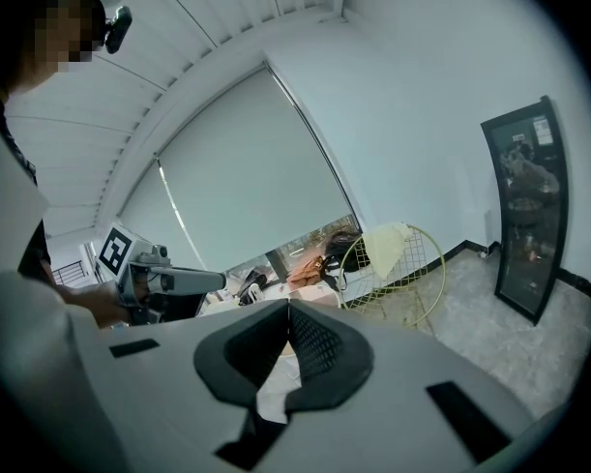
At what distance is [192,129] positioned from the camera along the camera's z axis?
1219 mm

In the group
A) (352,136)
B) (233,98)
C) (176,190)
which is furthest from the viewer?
(176,190)

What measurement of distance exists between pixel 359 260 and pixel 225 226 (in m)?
1.30

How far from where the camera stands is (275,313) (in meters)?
0.09

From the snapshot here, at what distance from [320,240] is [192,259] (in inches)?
62.32

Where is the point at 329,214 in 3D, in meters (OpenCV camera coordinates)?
(0.302, -0.197, 1.282)

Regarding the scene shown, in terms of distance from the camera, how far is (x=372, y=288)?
3.898 feet

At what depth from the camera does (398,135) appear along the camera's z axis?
87.6 centimetres

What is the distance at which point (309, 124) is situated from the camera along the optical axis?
1.11 meters

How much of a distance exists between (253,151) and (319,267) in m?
1.24

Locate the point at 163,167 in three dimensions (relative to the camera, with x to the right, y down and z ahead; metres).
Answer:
(-1.680, -0.865, 1.368)

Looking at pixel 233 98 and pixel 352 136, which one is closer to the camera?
pixel 352 136

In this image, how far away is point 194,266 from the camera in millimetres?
1621

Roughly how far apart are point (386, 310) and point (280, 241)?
3.672ft

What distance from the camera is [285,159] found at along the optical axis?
3.971ft

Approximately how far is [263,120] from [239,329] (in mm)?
1591

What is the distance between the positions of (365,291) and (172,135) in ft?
9.06

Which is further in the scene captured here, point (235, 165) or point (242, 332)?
point (235, 165)

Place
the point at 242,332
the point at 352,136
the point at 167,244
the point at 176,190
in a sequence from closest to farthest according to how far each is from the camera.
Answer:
the point at 242,332 → the point at 352,136 → the point at 176,190 → the point at 167,244

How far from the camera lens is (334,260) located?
1407mm

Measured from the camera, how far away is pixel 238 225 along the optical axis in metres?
1.41

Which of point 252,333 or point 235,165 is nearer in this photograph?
point 252,333

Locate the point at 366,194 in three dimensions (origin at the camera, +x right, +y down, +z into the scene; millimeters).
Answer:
(529, -307, 1016)
